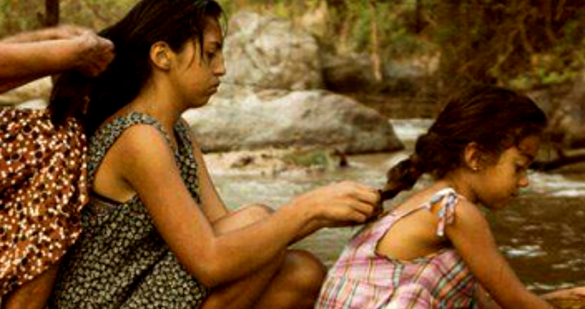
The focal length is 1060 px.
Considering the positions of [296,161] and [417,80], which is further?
[417,80]

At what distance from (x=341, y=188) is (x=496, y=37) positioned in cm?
1004

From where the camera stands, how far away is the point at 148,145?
264 centimetres

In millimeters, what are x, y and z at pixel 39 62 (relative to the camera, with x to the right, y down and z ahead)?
(-618, -225, 2564)

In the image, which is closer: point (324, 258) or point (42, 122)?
point (42, 122)

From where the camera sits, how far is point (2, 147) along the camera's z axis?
8.67ft

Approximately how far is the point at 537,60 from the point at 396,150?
184 cm

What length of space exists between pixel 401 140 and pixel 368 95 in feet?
10.1

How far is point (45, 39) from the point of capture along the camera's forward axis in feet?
8.91

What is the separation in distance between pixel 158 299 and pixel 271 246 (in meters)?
0.34

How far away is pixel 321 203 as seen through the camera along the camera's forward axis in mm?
2612

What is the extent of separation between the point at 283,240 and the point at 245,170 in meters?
7.00

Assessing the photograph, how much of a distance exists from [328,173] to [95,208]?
22.0 feet

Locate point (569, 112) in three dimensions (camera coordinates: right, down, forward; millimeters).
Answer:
(2609, -404, 10195)

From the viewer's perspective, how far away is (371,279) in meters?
2.90

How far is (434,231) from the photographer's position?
2900 mm

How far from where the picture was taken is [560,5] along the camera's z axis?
1148 cm

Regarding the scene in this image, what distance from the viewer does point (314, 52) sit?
14.7m

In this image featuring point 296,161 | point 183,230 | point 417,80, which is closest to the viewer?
point 183,230

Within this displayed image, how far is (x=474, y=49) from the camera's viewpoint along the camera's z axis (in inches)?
496

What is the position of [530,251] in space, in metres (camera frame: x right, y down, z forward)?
(1.23, 0.50, 5.62)

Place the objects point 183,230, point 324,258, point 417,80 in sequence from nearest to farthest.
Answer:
point 183,230 < point 324,258 < point 417,80

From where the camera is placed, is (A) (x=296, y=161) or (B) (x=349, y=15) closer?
(A) (x=296, y=161)
